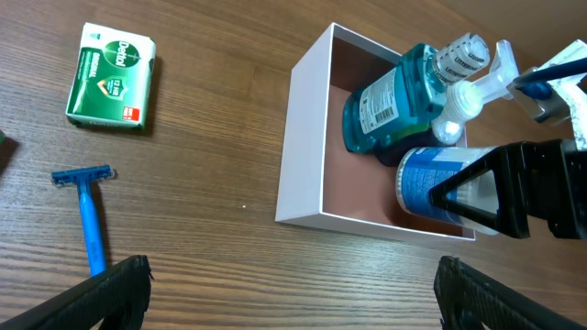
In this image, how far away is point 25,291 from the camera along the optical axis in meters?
0.215

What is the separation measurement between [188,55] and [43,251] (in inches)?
8.61

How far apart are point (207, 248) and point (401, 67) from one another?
25.5 centimetres

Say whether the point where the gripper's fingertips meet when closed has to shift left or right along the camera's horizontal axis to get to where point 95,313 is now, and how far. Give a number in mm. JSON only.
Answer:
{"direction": "left", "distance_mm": 46}

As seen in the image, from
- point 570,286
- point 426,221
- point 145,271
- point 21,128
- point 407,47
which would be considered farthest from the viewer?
point 570,286

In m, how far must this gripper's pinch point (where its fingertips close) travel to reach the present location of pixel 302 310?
0.237

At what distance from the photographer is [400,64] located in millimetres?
295

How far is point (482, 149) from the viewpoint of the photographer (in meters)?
0.252

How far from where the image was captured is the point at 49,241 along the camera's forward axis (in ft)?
0.747

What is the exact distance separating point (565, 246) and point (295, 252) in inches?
22.26

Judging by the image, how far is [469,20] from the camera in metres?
0.603

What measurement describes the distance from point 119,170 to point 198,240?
0.093 m

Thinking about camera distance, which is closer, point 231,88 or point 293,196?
point 293,196

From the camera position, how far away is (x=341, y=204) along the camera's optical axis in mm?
354

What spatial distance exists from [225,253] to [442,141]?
253 millimetres

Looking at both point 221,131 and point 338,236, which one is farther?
point 338,236

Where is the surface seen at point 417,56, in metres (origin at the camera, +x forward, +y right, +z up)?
(0.276, 0.115, 0.102)

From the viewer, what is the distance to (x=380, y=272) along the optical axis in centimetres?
35.5

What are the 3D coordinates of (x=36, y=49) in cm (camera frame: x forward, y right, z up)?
(25.4, -22.3, 10.0)

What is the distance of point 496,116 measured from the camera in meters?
0.558

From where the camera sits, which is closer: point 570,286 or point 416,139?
point 416,139

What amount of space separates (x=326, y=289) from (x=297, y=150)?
0.154 m

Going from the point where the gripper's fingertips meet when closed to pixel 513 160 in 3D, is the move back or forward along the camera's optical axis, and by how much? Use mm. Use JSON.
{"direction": "forward", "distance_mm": 104}

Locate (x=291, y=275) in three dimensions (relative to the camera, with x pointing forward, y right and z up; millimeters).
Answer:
(306, -3, -113)

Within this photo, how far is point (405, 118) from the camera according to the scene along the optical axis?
0.293m

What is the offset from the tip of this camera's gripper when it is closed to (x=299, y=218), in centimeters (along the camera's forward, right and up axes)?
(17.2, 0.6, -1.4)

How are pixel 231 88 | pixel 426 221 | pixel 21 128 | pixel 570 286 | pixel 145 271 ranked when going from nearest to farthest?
pixel 145 271, pixel 21 128, pixel 231 88, pixel 426 221, pixel 570 286
